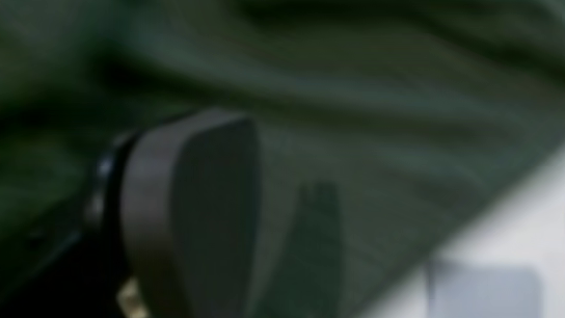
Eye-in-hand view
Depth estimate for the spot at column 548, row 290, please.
17.5 cm
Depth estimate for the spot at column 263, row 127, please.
18.5 cm
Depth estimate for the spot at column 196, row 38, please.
18.6 cm
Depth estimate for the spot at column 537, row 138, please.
17.5 cm
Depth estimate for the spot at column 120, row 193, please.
7.8 cm
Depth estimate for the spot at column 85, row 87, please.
18.9 cm
